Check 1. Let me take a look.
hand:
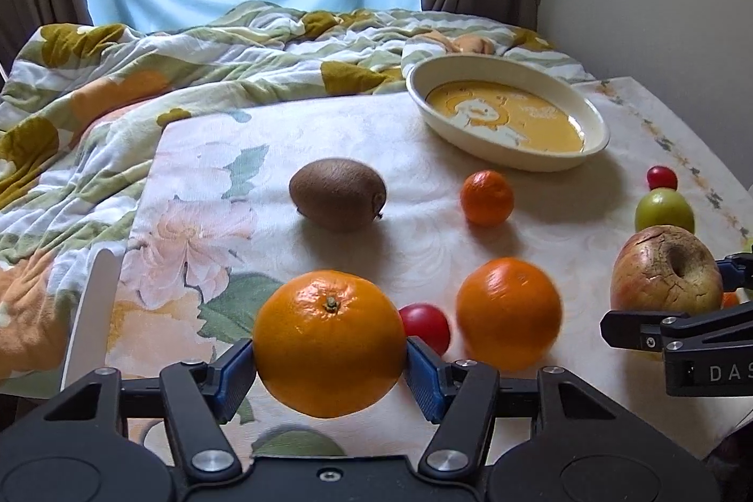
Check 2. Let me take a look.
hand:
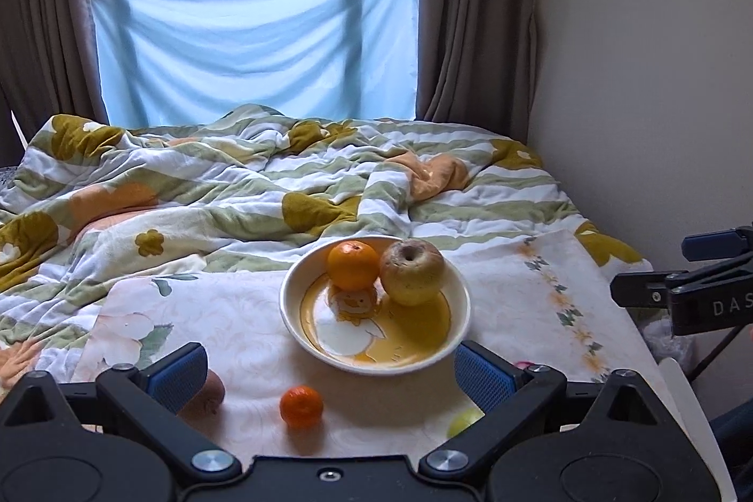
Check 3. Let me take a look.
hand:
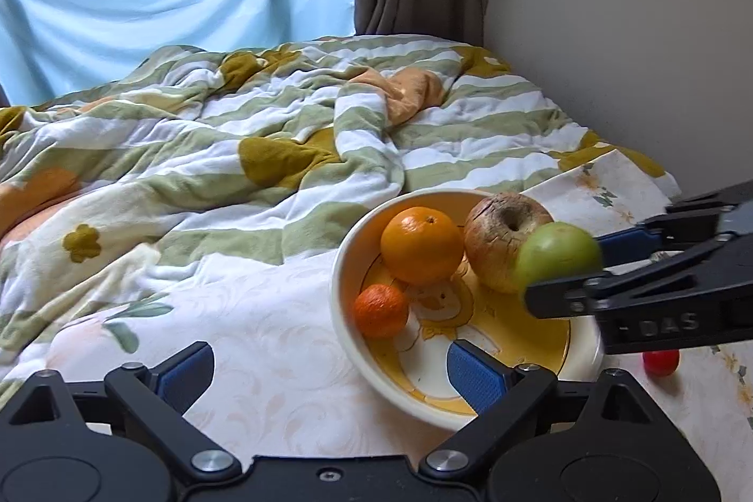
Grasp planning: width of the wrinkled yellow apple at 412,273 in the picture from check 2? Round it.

~7 centimeters.

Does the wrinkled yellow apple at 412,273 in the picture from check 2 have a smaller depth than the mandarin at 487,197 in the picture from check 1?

Nope.

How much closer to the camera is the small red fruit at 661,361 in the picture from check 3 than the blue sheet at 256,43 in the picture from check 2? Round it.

115 centimeters.

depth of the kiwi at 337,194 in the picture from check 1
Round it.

~23 centimeters.

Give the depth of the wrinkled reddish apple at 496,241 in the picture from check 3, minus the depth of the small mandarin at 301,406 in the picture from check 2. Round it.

-6 centimeters.

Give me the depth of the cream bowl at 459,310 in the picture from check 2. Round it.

~40 centimeters.

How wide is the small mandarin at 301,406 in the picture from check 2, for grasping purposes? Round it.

~4 centimeters.

